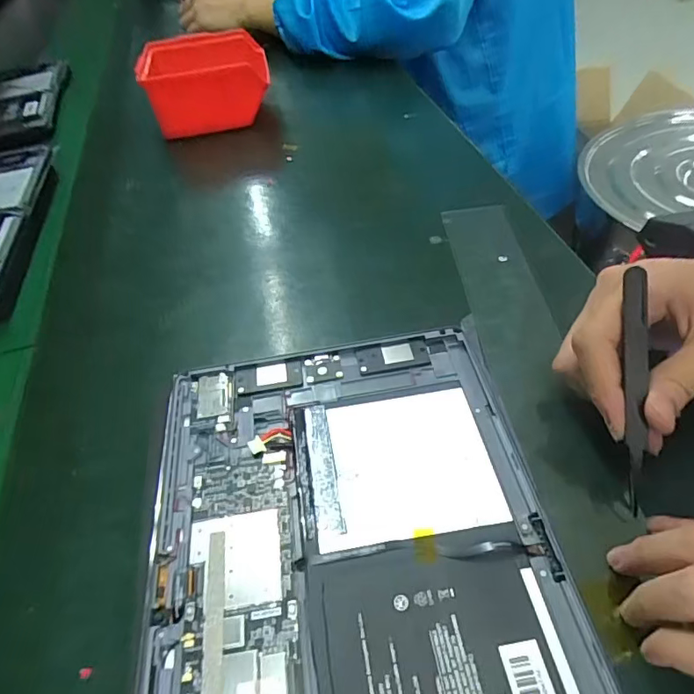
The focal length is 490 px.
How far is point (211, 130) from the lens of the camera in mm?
566

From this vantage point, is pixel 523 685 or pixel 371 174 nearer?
pixel 523 685

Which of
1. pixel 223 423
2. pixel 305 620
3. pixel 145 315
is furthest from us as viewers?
pixel 145 315

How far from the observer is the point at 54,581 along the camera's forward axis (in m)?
0.237

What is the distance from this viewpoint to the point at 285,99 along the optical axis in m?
0.748

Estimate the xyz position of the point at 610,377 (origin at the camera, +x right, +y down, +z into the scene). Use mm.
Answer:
(122, 14, 227)

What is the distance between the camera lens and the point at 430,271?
370mm

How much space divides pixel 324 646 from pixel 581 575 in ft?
0.586

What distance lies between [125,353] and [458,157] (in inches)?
26.80

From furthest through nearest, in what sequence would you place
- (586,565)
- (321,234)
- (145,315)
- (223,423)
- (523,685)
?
1. (321,234)
2. (145,315)
3. (586,565)
4. (223,423)
5. (523,685)

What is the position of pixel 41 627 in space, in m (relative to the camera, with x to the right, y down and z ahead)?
(-0.138, 0.127, 0.224)

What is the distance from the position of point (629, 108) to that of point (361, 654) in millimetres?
1462

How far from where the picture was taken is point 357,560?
0.673 ft

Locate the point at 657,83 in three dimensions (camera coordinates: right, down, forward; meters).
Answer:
(0.793, -0.674, 1.259)

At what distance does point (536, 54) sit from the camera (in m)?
0.834

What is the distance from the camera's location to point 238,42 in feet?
2.015

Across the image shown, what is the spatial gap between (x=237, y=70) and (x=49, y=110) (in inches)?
13.30

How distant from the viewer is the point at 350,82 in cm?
71.2

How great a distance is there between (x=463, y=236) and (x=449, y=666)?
29.4 centimetres

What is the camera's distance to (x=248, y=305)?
357 millimetres

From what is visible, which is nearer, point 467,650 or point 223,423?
point 467,650

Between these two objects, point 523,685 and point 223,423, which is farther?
point 223,423

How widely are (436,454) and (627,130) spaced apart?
929 millimetres
